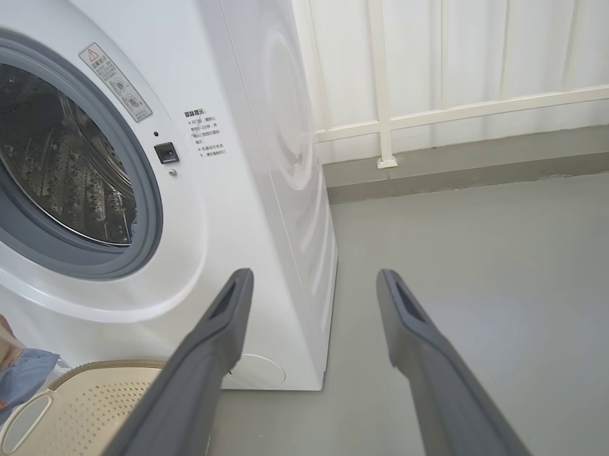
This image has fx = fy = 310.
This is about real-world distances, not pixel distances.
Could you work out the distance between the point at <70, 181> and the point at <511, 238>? Estimated: 964 mm.
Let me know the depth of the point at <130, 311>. 499 mm, roughly.
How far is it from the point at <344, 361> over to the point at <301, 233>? They're about 276 mm apart.
